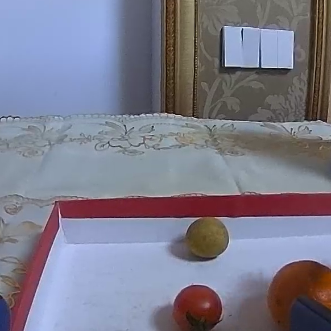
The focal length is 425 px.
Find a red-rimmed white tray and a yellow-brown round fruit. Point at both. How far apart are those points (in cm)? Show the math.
Red-rimmed white tray: pixel (106, 206), depth ≈ 30.4 cm
Yellow-brown round fruit: pixel (207, 237), depth ≈ 28.2 cm
Gap in the image plane ≈ 7.2 cm
Depth gap = 30.4 − 28.2 = 2.2 cm
Distance = √(gap in the image plane² + depth gap²) = √(7.2² + 2.2²) = 7.5 cm
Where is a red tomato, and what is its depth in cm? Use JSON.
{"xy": [197, 307], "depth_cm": 21.5}
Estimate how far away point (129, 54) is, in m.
0.921
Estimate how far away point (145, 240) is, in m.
0.312
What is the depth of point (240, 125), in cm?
62.6
